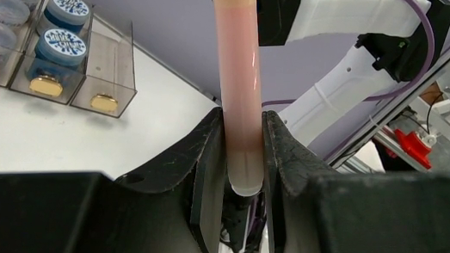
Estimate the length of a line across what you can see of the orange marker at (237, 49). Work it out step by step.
Physical size ≈ 1.4 cm
Endpoints: (218, 50), (258, 48)
Apparent size = sqrt((258 - 218)^2 + (50 - 48)^2) = 40 px
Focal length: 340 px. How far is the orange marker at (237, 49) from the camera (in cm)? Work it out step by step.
Depth = focal length * physical size / apparent size = 340 * 1.4 / 40 = 11.9 cm
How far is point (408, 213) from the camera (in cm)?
3.2
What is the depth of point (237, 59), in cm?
11.9
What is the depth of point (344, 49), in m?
0.773
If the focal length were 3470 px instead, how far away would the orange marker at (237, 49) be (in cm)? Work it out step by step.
Depth = focal length * physical size / apparent size = 3470 * 1.4 / 40 = 121.5 cm
